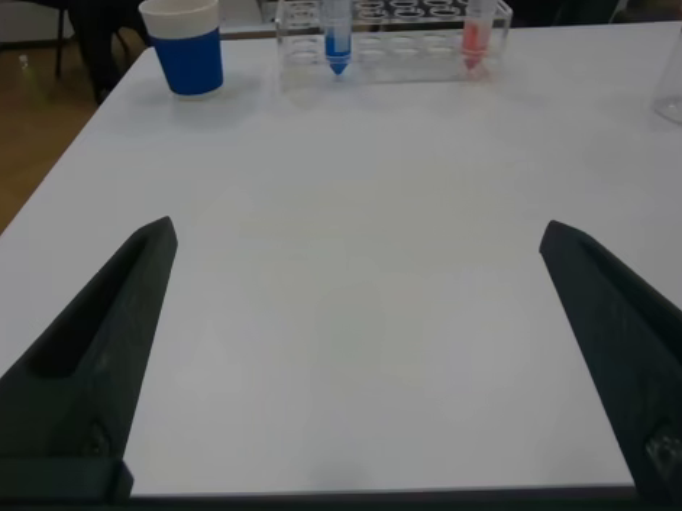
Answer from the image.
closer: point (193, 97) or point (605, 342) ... point (605, 342)
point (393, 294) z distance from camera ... 29.1cm
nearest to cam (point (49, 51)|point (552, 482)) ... point (552, 482)
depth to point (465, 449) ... 22.1cm
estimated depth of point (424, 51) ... 52.5cm
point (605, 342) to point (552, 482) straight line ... 13.0cm
